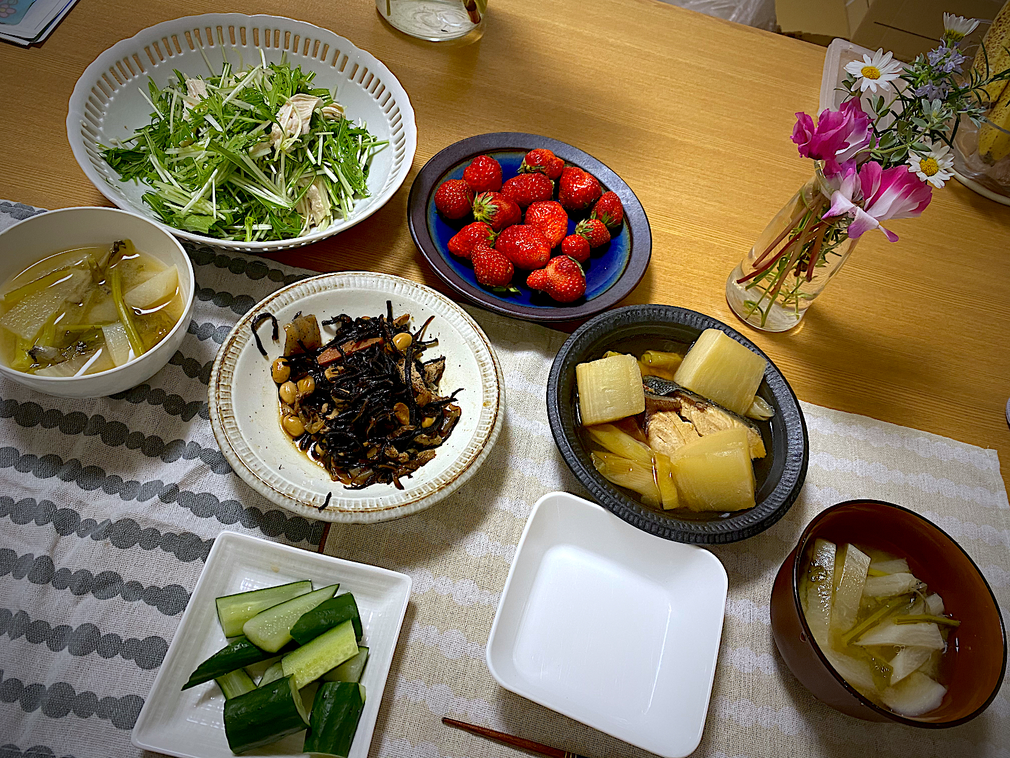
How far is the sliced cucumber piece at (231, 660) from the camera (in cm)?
40.1
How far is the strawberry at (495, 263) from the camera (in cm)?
54.5
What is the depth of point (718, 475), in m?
0.465
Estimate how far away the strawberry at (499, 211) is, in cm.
57.7
